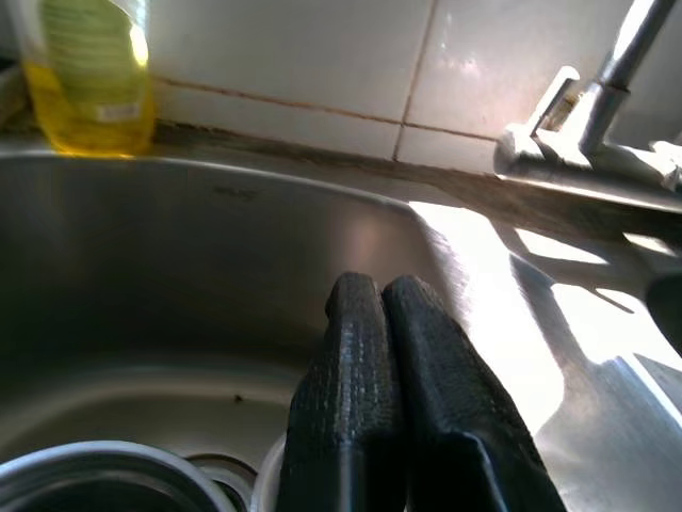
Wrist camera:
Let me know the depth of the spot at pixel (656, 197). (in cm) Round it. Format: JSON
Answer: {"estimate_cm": 25}
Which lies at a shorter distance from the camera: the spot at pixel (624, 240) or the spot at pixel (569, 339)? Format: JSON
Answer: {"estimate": "spot at pixel (569, 339)"}
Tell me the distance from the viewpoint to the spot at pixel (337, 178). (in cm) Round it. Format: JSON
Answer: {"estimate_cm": 34}
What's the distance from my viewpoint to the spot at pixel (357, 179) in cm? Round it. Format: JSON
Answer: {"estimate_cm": 34}
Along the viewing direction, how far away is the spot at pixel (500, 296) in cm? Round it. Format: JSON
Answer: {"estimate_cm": 29}
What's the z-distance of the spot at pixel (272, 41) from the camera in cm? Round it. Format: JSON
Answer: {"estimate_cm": 31}
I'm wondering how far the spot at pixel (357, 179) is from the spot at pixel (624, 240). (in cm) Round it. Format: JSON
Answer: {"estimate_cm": 21}
